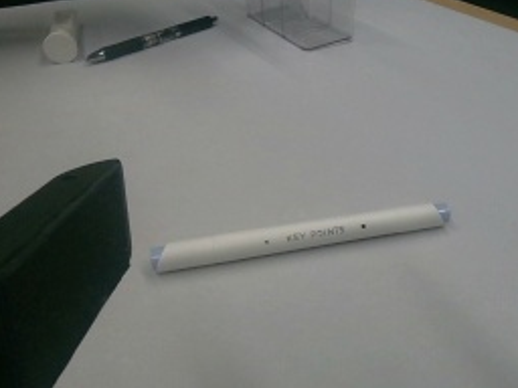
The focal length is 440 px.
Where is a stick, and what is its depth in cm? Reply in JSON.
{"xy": [298, 235], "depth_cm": 20.7}
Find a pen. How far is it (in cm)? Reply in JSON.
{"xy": [152, 37], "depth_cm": 41.8}
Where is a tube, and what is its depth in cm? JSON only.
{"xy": [63, 37], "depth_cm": 38.1}
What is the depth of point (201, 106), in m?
0.326
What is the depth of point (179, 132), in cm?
29.6
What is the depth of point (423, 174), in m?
0.262
